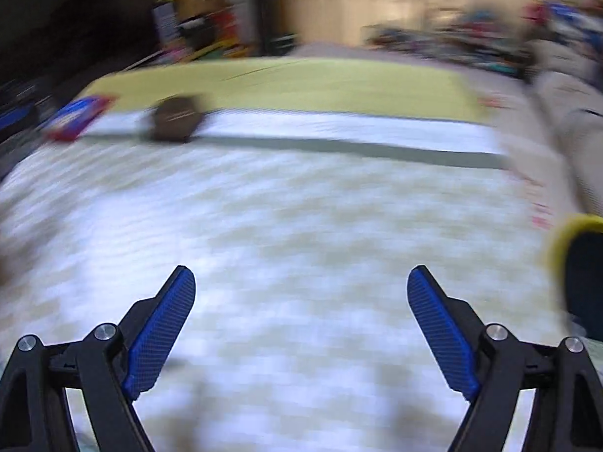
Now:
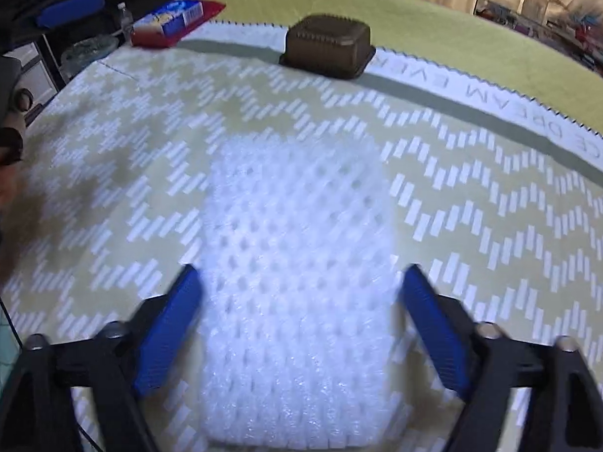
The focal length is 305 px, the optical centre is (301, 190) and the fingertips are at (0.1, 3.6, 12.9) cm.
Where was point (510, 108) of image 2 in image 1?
[312, 126]
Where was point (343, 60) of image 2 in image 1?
[180, 130]
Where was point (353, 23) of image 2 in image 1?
[187, 101]
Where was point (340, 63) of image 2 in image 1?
[179, 133]
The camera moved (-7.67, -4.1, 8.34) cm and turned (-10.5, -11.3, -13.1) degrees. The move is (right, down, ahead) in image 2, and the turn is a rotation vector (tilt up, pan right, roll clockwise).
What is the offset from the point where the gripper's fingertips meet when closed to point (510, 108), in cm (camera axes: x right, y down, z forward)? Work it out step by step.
In image 1: (312, 126)
Lens distortion: too large to triangulate
Depth: about 19.8 cm
Right of the camera: about 17.0 cm
Down from the camera: about -6.7 cm
From the fingertips = (right, down, depth) - fingertips = (17.0, -6.7, 19.8) - (0.1, 3.6, 12.9) = (16.9, -10.3, 6.9) cm
Would the fingertips close on that exact spot? no
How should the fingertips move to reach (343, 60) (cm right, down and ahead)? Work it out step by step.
In image 1: (180, 130)
Lens distortion: too large to triangulate
Depth: about 21.3 cm
Right of the camera: about 3.2 cm
Down from the camera: about -9.8 cm
From the fingertips = (right, down, depth) - fingertips = (3.2, -9.8, 21.3) - (0.1, 3.6, 12.9) = (3.1, -13.4, 8.4) cm
Would the fingertips close on that exact spot? no
